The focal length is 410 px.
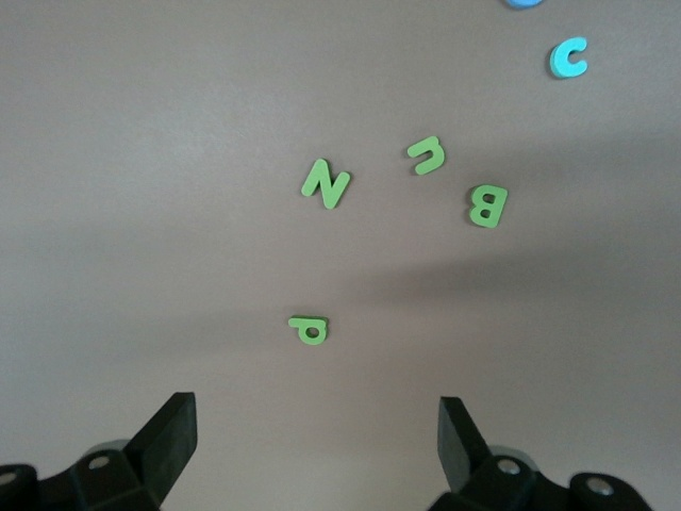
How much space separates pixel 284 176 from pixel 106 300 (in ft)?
0.66

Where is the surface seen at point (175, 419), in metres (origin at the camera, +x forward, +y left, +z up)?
(0.132, 0.054, -0.051)

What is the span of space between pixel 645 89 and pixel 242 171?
30.5 cm

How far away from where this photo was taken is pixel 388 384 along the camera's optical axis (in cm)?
37.1

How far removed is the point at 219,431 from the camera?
0.40m

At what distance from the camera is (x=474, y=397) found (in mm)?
367

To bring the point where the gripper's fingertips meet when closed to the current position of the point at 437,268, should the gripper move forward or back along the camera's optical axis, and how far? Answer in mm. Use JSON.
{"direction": "forward", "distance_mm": 176}

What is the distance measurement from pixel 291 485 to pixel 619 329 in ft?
1.10

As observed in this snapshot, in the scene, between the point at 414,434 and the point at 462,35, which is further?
the point at 414,434

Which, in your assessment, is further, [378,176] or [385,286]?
[385,286]

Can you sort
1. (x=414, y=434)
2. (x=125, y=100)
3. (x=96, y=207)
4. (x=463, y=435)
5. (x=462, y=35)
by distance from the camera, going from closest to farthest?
(x=463, y=435) → (x=462, y=35) → (x=125, y=100) → (x=96, y=207) → (x=414, y=434)

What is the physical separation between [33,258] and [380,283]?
31.1 centimetres

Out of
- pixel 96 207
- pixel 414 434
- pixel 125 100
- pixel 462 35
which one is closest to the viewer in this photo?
pixel 462 35

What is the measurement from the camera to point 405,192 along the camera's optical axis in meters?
0.33

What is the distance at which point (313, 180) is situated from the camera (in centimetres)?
32.2

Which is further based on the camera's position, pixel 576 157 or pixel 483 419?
pixel 483 419

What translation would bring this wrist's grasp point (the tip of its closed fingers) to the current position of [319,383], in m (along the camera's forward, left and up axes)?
(0.213, 0.012, -0.051)

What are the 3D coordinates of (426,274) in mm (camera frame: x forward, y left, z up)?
(342, -68, -12)

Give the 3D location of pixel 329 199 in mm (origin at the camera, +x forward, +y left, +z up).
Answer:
(325, 11, 48)

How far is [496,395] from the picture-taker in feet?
1.20

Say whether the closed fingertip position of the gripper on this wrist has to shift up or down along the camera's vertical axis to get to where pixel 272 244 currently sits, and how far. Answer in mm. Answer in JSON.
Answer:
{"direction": "up", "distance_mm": 75}

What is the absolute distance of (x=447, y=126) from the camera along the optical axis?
311mm

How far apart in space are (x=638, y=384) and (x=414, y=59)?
12.95 inches

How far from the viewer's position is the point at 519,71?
0.30 metres

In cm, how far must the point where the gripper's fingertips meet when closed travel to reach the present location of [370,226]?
19.6

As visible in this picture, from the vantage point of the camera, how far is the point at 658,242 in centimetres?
32.0

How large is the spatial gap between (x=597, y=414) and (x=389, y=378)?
186 millimetres
